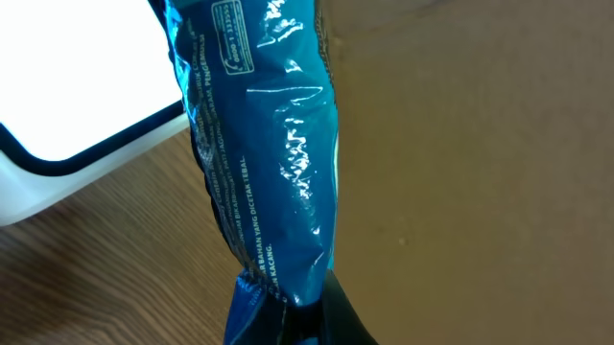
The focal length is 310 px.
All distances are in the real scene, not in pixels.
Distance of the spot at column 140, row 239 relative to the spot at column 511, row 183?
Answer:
0.253 metres
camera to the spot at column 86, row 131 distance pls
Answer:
0.132 metres
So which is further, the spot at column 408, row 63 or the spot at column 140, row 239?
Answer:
The spot at column 140, row 239
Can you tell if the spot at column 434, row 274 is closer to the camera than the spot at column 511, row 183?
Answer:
No
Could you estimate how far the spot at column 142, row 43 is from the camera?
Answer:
0.137 metres
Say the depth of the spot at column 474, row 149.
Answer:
0.197 metres
